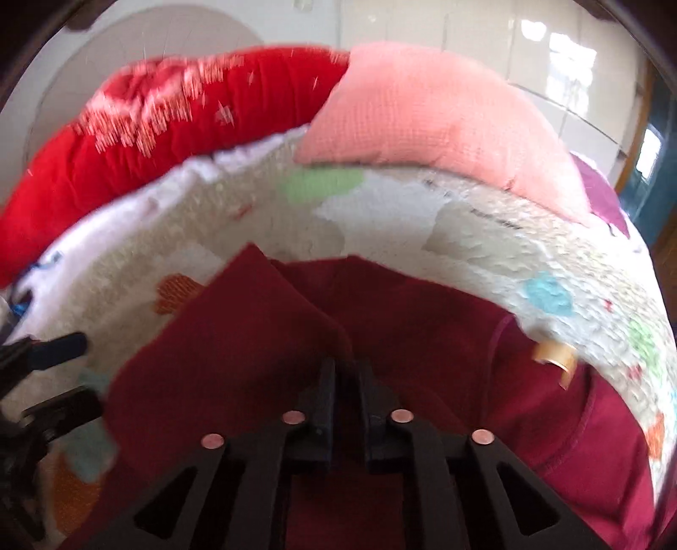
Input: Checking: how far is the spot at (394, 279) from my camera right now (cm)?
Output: About 16.0 cm.
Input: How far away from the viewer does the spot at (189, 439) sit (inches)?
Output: About 3.9 in.
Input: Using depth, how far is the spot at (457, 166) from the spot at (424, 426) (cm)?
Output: About 29.8 cm.
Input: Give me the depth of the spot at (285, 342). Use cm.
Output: About 12.9 cm.
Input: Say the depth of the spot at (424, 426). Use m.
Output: About 0.070 m.
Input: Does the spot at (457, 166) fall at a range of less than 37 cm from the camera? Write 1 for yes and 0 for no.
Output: 1
